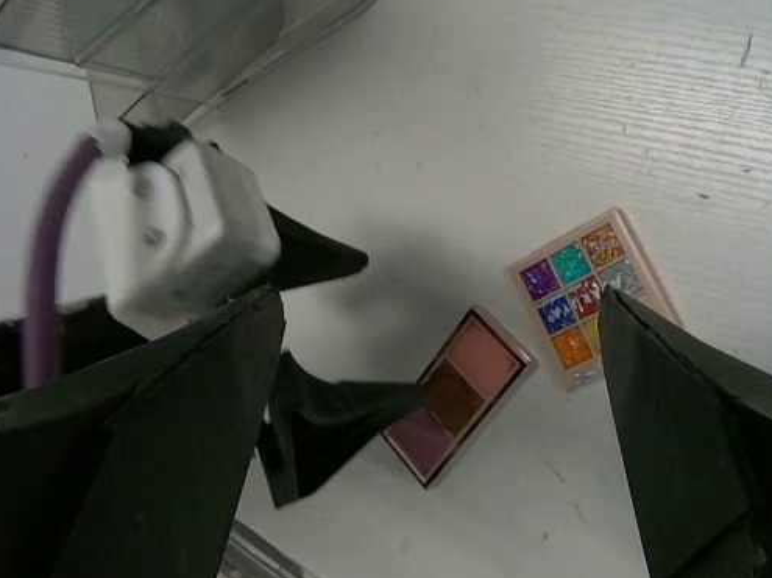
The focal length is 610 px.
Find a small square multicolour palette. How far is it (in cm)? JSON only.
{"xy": [562, 279], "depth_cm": 31.9}
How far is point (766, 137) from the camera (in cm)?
27.2
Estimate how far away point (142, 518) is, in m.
0.085
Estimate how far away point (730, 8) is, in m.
0.280
